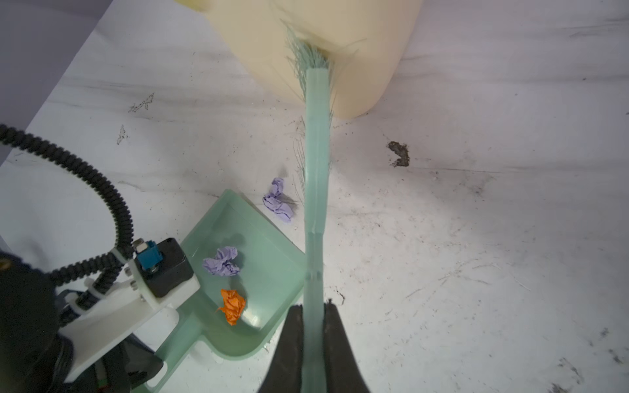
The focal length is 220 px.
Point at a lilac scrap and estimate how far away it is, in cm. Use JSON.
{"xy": [223, 262], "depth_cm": 26.8}
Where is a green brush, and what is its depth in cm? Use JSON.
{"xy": [316, 170], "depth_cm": 9.2}
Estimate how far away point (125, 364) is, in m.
0.17
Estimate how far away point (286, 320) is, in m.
0.08
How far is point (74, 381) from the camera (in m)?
0.14
